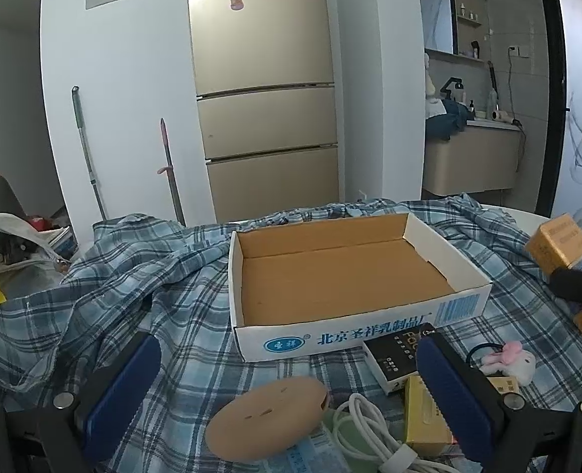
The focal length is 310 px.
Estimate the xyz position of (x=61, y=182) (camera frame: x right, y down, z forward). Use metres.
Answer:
(-1.322, -0.322, 1.405)

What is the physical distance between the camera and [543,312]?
243 millimetres

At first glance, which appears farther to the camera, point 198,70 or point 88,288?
point 198,70

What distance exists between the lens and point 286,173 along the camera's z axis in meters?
1.200

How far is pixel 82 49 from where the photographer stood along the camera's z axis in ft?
3.740

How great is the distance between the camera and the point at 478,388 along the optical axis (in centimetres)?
6.6

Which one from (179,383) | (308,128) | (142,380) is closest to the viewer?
(142,380)

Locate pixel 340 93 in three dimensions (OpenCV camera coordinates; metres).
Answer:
(0.279, -0.803, 1.597)

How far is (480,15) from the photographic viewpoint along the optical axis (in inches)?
56.98

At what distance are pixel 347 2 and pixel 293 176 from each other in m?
1.024

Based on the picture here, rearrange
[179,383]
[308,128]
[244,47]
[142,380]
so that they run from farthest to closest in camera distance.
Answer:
[308,128], [244,47], [179,383], [142,380]

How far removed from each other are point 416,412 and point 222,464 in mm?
128

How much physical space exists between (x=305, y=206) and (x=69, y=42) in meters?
1.575

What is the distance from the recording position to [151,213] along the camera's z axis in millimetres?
1619

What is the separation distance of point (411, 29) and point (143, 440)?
5.162ft

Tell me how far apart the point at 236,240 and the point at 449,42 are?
208.2cm

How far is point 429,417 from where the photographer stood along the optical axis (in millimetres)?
156

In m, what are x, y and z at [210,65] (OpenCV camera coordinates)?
(-0.285, -0.615, 0.961)

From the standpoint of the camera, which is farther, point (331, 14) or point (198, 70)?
point (331, 14)

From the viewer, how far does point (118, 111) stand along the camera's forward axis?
1.351m

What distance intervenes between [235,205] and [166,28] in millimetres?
1028

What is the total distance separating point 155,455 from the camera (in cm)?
15.0

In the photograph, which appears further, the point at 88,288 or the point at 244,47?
the point at 244,47
